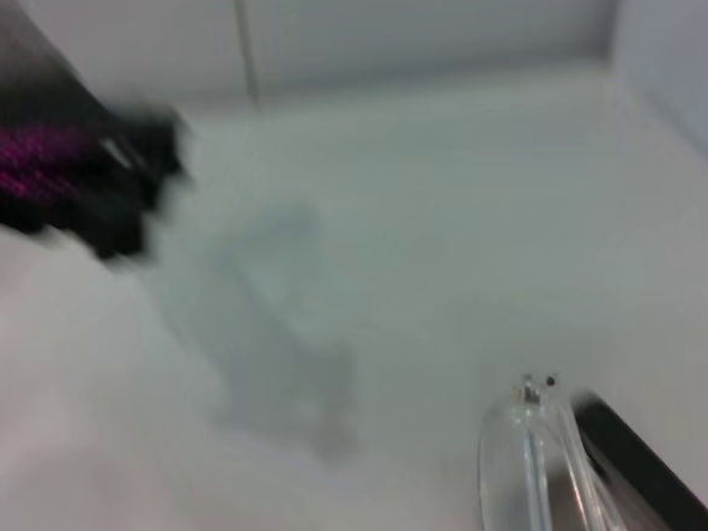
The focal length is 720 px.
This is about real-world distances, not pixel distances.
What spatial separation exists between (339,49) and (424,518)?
1.627 feet

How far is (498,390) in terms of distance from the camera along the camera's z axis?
42.2 cm

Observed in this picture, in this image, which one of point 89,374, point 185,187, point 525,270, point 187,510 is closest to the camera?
point 187,510

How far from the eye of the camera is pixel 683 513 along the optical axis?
28.1cm

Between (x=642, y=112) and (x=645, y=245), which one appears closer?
(x=645, y=245)

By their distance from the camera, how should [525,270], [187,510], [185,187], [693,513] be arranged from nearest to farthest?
[693,513] → [187,510] → [525,270] → [185,187]

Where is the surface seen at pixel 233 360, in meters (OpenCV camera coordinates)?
(-0.073, 0.057, 0.441)

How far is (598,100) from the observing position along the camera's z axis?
67.0cm

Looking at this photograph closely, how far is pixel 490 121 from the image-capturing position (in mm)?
645

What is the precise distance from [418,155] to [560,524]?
34.1 centimetres

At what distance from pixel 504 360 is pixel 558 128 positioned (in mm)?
277

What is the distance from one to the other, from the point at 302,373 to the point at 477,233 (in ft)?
0.584

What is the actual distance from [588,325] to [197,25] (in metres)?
0.456

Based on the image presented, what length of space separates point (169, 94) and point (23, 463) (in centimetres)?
43.4

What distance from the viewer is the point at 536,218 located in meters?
0.540

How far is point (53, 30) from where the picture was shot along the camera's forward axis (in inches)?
26.62

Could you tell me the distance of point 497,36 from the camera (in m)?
0.736

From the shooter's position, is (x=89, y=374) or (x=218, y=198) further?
(x=218, y=198)

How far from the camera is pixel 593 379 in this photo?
1.404ft

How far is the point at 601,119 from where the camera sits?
0.645 meters

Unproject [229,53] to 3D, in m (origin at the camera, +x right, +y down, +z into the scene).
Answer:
(-0.121, -0.206, 0.710)

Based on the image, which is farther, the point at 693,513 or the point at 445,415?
the point at 445,415

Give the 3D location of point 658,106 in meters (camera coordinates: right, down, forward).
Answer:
(0.275, -0.144, 0.658)
